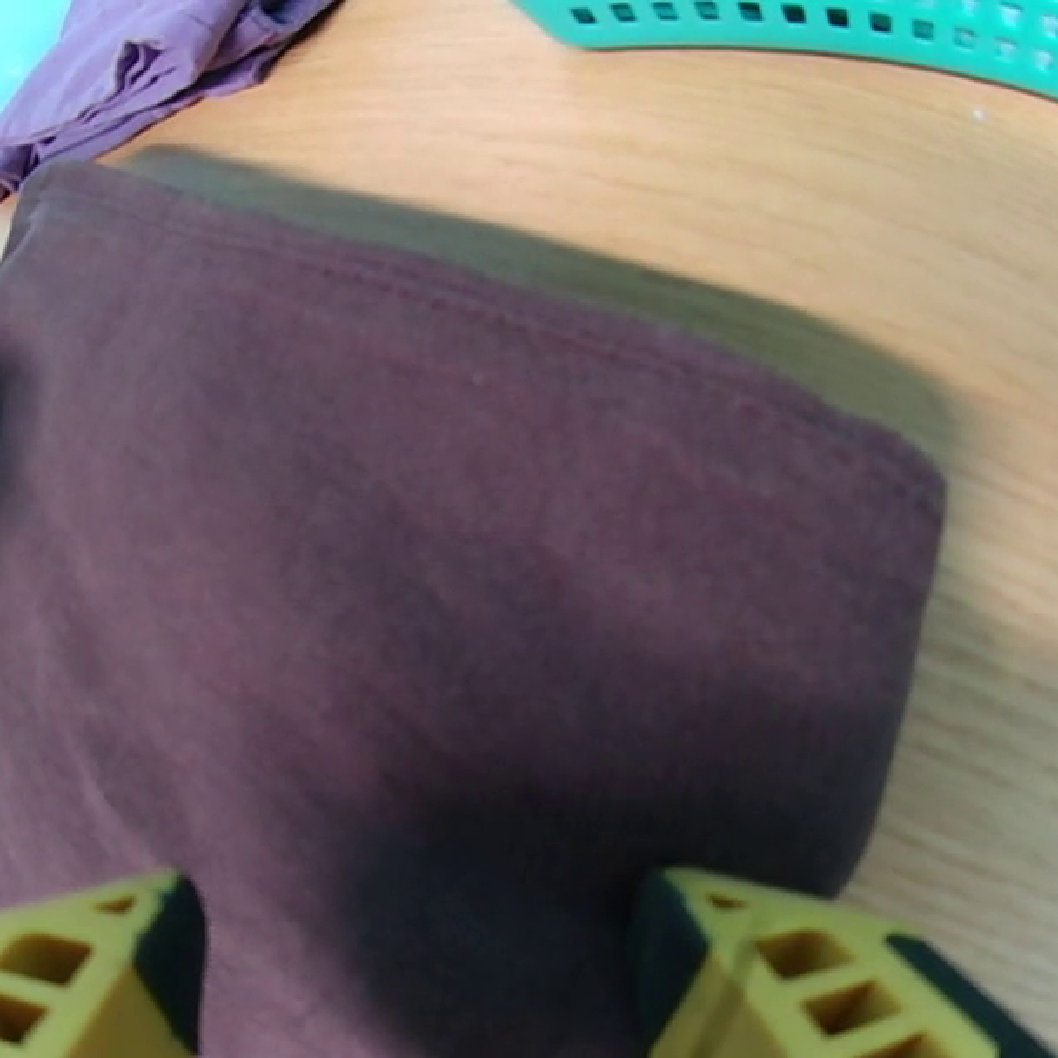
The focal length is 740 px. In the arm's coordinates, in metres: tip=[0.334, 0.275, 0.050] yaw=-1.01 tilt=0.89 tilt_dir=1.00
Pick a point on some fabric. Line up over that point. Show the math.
Fabric: pixel (415, 601)
Spot straight below the gripper: (504, 885)
Offset right in the picture: about -0.015 m
Offset up in the picture: about 0.050 m
Picture right, in the arm's axes = (cos(yaw), sin(yaw)) = (cos(-1.01), sin(-1.01)) = (0.532, -0.847)
Picture up, in the arm's axes = (-sin(yaw), cos(yaw)) = (0.847, 0.532)
Move = offset right * picture right + offset up * picture up = -0.015 * (0.532, -0.847) + 0.050 * (0.847, 0.532) = (0.034, 0.039) m
Goal = tip + move = (0.334, 0.275) + (0.034, 0.039) = (0.368, 0.314) m
Distance to move = sqrt(0.034^2 + 0.039^2) = 0.052 m
Lined up already (within 0.02 m)? 0.052 >= 0.02, so no
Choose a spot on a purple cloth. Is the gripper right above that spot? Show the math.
Purple cloth: pixel (126, 63)
Spot straight below the gripper: (504, 885)
Offset right in the picture: about -0.131 m
Offset up in the picture: about 0.272 m
Picture right, in the arm's axes = (cos(yaw), sin(yaw)) = (cos(-1.01), sin(-1.01)) = (0.532, -0.847)
Picture up, in the arm's axes = (-sin(yaw), cos(yaw)) = (0.847, 0.532)
Move = offset right * picture right + offset up * picture up = -0.131 * (0.532, -0.847) + 0.272 * (0.847, 0.532) = (0.161, 0.256) m
Goal = tip + move = (0.334, 0.275) + (0.161, 0.256) = (0.495, 0.531) m
Distance to move = sqrt(0.161^2 + 0.256^2) = 0.302 m
Lined up (within 0.02 m)? 0.302 >= 0.02, so no
